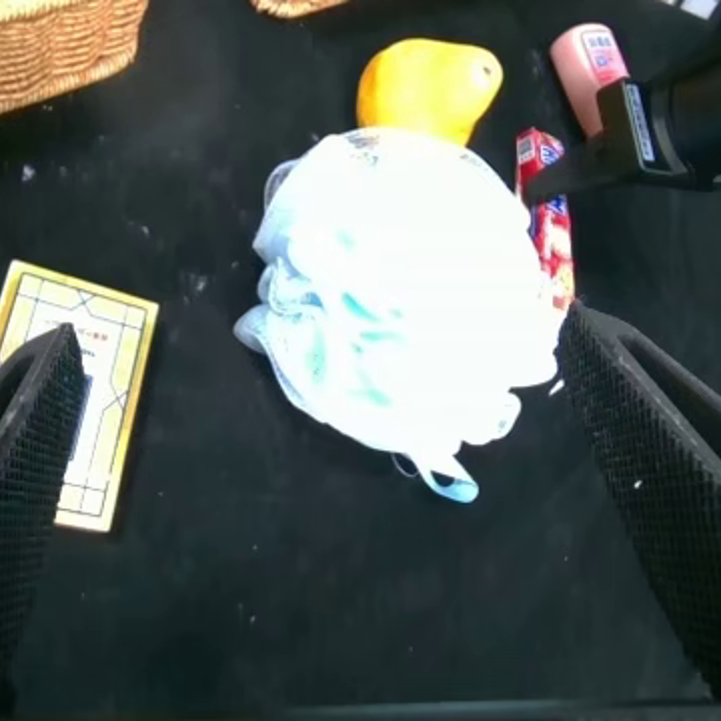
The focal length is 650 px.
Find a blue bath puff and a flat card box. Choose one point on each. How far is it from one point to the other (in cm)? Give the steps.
Blue bath puff: at (411, 281), depth ≈ 24.9 cm
Flat card box: at (115, 411), depth ≈ 26.4 cm
Difference across the image ≈ 12.8 cm
Depth difference = 26.4 - 24.9 = 1.5 cm
Straight-line distance = √(difference across the image² + depth difference²) = √(12.8² + 1.5²) = 12.9 cm
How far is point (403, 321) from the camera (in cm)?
24.9
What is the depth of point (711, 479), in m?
0.081
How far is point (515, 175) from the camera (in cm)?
43.2
